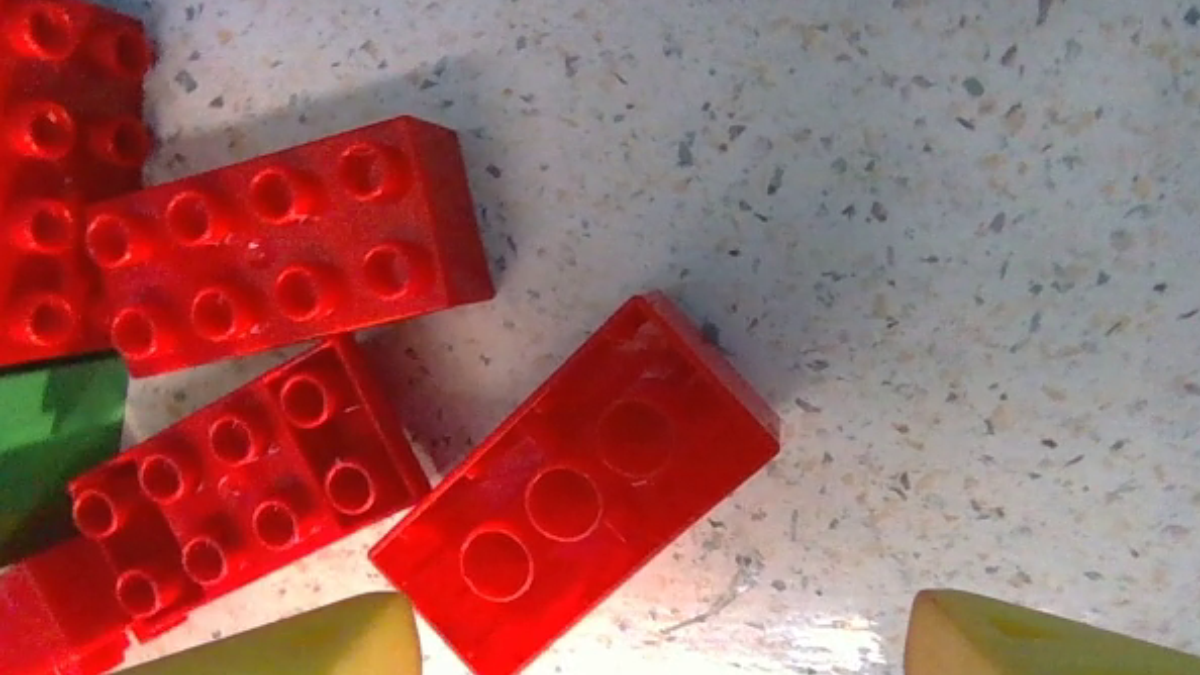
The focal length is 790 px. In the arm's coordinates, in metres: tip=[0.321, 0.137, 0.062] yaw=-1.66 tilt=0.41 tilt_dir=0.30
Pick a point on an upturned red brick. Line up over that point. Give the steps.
Upturned red brick: at (576, 484)
Where the gripper would land: (691, 549)
Error right in the image ~ -0.018 m
Error up in the image ~ 0.009 m
Image right, in the arm's axes = (cos(yaw), sin(yaw)) = (cos(-1.66), sin(-1.66)) = (-0.089, -0.996)
Image up, in the arm's axes = (-sin(yaw), cos(yaw)) = (0.996, -0.089)
Move = error right * image right + error up * image up = -0.018 * (-0.089, -0.996) + 0.009 * (0.996, -0.089) = (0.011, 0.017) m
New position = tip + move = (0.321, 0.137) + (0.011, 0.017) = (0.332, 0.154) m
Distance to move = sqrt(0.011**2 + 0.017**2) = 0.02025 m
Lined up before moving (within 0.02 m)? 0.02025 >= 0.02, so no
